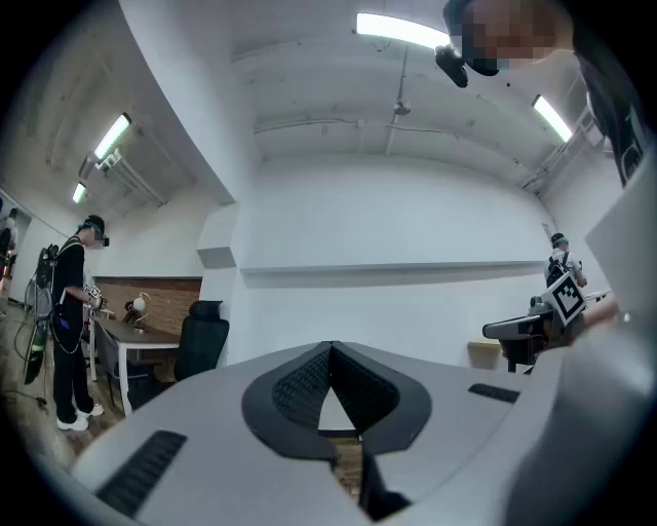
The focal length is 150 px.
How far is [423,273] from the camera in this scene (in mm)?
1347

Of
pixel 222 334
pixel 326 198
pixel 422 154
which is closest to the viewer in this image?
pixel 222 334

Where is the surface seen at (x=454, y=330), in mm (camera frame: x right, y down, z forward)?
(1159, 627, 1141)

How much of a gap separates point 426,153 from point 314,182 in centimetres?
166.4

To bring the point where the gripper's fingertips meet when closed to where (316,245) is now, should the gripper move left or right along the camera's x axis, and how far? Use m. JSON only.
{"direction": "left", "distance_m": 0.118}

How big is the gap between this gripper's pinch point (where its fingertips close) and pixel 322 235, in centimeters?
129.7

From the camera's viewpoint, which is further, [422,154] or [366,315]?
[422,154]

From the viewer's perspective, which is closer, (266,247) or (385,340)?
(385,340)

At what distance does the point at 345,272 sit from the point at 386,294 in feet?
1.362

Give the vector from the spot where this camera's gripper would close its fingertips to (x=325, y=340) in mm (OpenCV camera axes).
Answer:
(-36, 595, 1100)

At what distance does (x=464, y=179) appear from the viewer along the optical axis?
1.634 metres

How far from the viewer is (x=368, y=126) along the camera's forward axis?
1.484m

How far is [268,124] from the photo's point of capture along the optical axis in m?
1.486

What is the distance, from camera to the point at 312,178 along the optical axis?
1671mm

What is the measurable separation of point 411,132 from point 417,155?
0.391m

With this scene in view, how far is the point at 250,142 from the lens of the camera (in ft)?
4.997

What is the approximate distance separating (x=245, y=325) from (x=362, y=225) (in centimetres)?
142.8

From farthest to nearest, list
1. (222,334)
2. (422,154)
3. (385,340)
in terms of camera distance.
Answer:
(422,154)
(385,340)
(222,334)

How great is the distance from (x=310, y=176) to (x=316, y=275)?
1.185 metres

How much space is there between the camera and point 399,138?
157.0 cm

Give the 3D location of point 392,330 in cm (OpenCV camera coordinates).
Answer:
(53.7, 57.3, 120.0)

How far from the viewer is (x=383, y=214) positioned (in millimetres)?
1431

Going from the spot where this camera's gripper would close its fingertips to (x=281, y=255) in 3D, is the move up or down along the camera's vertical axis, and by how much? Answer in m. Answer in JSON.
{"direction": "up", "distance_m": 0.119}

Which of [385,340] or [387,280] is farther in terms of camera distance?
[387,280]

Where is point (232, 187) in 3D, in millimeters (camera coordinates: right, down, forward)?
(-972, -758, 1321)

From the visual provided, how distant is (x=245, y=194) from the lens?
4.995ft

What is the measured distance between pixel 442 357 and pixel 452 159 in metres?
2.611
